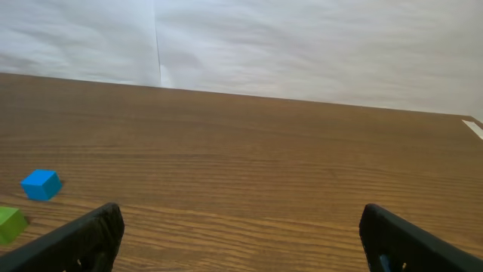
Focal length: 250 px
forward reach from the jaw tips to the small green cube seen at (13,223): 107 millimeters.
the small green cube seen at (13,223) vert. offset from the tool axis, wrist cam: Down by 126 millimeters.
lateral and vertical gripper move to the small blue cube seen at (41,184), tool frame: Left by 244 millimeters, down by 115 millimeters.
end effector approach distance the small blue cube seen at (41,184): 156 millimeters.
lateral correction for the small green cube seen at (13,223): Left.
